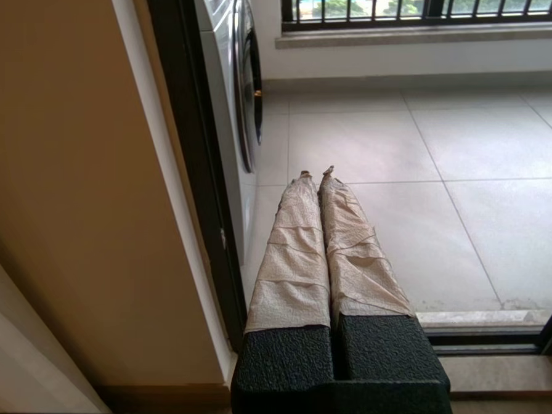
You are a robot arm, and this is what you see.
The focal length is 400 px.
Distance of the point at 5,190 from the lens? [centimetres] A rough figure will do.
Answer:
Approx. 54 cm.
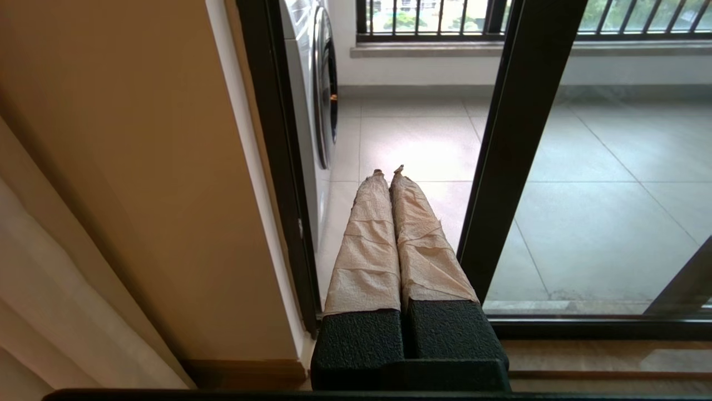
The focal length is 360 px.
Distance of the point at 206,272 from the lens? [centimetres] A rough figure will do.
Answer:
Approx. 66 cm.
